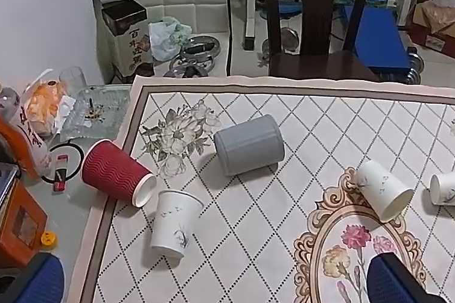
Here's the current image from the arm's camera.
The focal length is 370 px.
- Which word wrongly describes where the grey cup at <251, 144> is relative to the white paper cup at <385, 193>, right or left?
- right
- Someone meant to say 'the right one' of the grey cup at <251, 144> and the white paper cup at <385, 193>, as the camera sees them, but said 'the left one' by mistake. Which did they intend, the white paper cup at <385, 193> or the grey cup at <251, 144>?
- the white paper cup
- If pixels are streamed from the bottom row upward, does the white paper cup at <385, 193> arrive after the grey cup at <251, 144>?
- no
